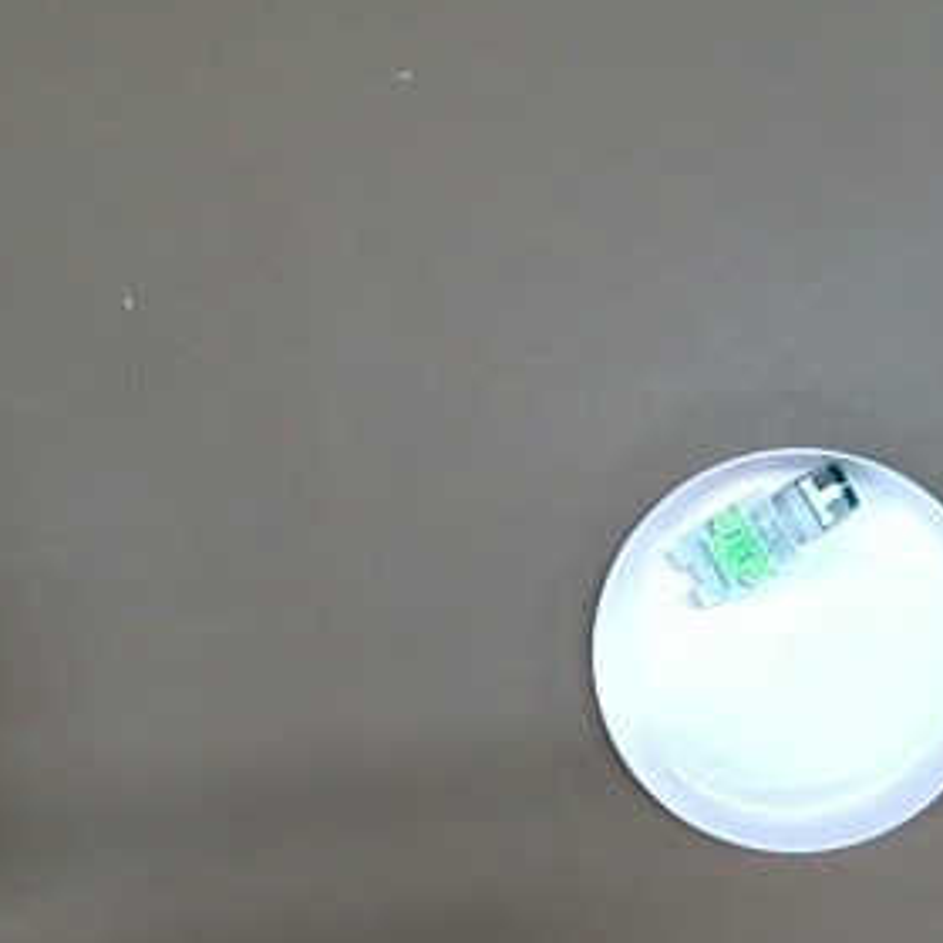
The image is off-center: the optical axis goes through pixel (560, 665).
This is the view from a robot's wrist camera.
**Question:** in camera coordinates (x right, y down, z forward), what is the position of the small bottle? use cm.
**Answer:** 8.3, -5.4, 57.6

